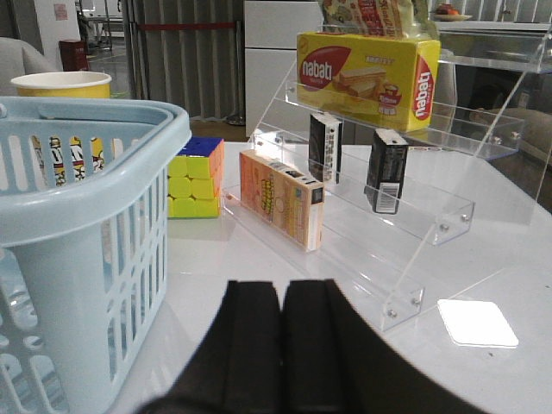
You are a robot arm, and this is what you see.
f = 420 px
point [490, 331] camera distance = 39 cm
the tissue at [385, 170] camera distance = 41 cm
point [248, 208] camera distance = 59 cm
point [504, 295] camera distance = 44 cm
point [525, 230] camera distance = 57 cm
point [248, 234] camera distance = 55 cm
